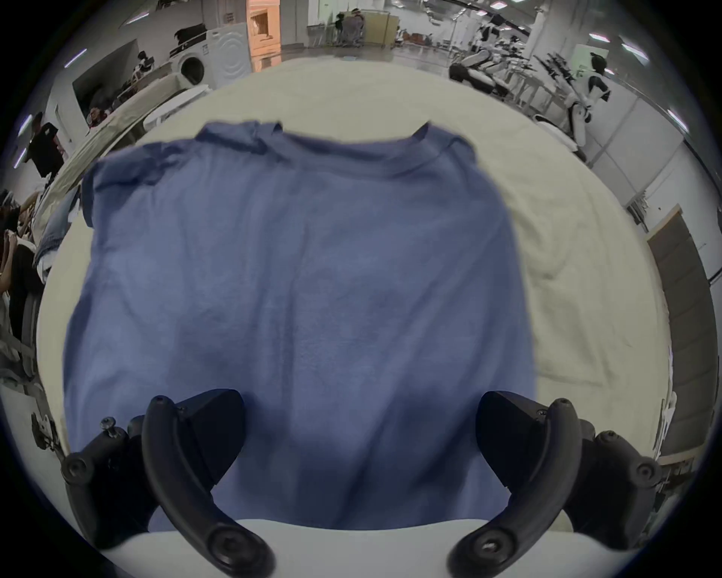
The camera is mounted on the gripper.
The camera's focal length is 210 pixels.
- blue shirt (x, y): x=297, y=282
- the surface at x=525, y=279 behind the surface at x=244, y=295 (depth) (meters): 0.02
- camera depth of the surface at x=469, y=266 (meters): 0.13
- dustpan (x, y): Not in view
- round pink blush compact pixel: Not in the image
